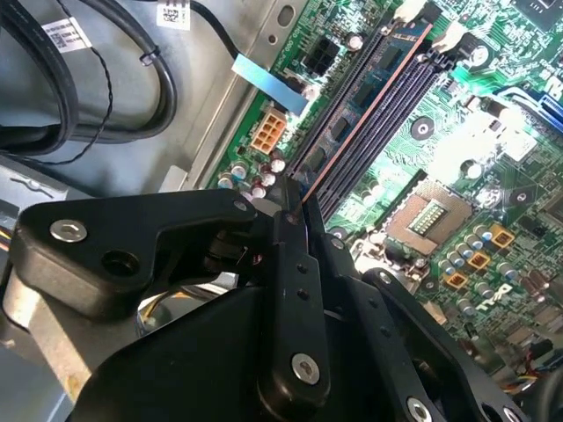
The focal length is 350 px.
Prompt: Range to the ram at pixel <339, 129>? Round it. Spell it out.
Response: seventeen centimetres

Prompt: How far into the scene is the surface at <70, 328>, counting from the camera? Round it. Spell it out.
Response: six centimetres

Prompt: The surface at <320, 300> to the ram at pixel <339, 129>, how far? Round it. Spell it out.
Response: eleven centimetres

Prompt: Need depth of the surface at <68, 234> from the camera. Round it. Spell it out.
Response: seven centimetres

